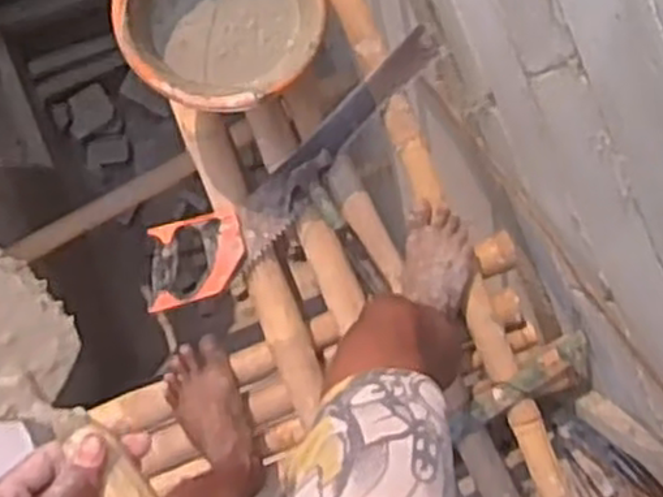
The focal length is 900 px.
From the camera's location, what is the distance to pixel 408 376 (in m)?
0.762

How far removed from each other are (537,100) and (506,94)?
0.143 m

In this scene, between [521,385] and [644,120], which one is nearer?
[644,120]

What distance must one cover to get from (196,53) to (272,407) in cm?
52.3

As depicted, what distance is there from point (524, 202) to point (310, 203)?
1.073ft

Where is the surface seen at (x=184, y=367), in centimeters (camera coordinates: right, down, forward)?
(-20.5, 16.7, 133.3)

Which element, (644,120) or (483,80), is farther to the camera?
(483,80)

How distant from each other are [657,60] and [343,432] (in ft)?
1.320

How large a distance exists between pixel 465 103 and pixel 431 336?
65.7 cm

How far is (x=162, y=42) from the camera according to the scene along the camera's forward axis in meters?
1.178

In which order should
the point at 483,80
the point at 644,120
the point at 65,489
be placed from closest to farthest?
the point at 65,489 → the point at 644,120 → the point at 483,80

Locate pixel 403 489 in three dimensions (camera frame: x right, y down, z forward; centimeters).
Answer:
(5.4, 17.5, 67.5)

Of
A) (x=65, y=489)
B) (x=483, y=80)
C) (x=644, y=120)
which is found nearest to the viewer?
(x=65, y=489)

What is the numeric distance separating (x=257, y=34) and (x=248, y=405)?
21.19 inches

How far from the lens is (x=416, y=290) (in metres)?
1.243

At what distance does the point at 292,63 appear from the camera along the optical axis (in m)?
1.160

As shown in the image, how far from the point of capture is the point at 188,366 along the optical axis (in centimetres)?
133.1

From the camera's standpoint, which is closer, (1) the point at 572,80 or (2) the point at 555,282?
(1) the point at 572,80

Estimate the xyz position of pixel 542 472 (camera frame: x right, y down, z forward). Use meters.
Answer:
(0.305, 0.321, 1.300)

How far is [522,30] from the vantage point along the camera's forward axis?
1.031 meters

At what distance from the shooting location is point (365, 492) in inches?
26.49

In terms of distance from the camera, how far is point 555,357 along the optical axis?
1.294 meters

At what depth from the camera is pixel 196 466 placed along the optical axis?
1.323 m
